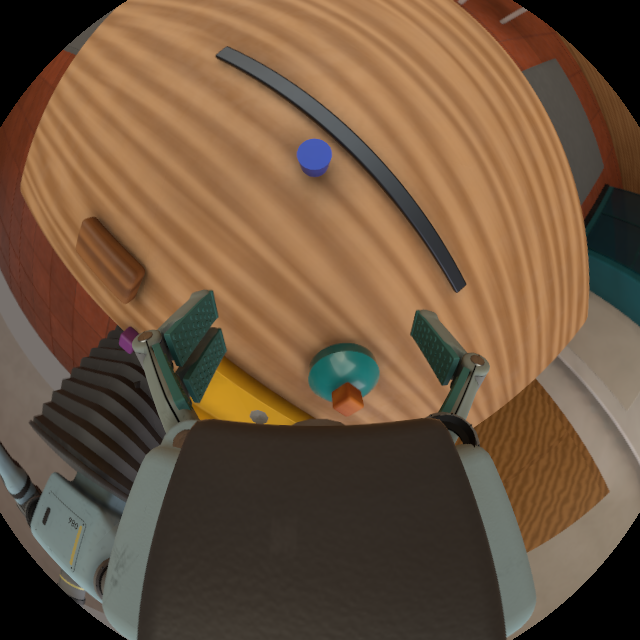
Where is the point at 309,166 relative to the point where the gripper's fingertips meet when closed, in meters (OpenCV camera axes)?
(-0.006, -0.123, 0.017)

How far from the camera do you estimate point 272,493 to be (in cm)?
1.5

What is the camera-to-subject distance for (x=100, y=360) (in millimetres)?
324

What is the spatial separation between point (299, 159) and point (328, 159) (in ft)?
0.076

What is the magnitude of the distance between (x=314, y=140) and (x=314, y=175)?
0.045 meters

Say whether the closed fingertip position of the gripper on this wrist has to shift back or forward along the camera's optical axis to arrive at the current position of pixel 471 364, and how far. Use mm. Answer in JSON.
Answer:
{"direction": "back", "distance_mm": 50}

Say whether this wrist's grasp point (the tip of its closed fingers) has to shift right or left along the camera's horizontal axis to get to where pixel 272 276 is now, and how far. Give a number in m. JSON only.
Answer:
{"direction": "left", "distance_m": 0.052}

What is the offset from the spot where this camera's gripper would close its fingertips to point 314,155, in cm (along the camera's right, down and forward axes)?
(-0.2, -13.2, 1.3)

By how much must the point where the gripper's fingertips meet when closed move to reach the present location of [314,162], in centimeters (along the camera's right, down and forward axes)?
(-0.2, -12.6, 1.6)

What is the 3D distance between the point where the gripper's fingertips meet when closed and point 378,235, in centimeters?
14.7

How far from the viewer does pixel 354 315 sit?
27.4 centimetres

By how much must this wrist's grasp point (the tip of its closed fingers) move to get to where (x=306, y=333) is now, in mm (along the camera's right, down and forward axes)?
(-15, 16, 153)

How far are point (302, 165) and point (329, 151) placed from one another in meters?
0.025

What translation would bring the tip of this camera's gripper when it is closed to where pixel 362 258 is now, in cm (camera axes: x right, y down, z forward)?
(4.9, -6.9, 10.7)

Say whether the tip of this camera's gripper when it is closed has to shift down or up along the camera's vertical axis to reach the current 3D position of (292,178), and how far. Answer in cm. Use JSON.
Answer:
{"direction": "up", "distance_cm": 14.4}

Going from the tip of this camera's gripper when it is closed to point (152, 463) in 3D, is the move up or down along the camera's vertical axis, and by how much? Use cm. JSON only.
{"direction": "down", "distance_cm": 2.9}

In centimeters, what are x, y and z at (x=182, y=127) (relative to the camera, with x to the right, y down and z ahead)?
(-15.4, -21.6, 15.2)

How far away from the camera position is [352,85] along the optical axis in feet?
0.461

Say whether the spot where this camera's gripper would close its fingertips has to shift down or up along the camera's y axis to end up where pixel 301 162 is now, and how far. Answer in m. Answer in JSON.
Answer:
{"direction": "up", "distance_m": 0.127}

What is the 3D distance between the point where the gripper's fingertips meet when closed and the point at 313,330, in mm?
152
